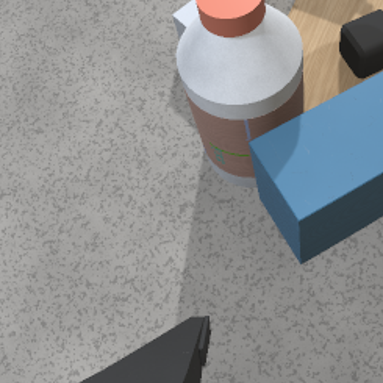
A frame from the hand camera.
What's the depth to the block located at (344, 163) (cm)? Roughly is fine.
=> 28 cm
Depth reading at the bottle located at (239, 69) (cm)? Roughly is fine.
=> 27 cm
Tell me if the spot at (52, 278) is farther away than the spot at (358, 89).
=> yes
is the spot at (146, 39) behind the spot at (201, 293) depth-wise
=> yes
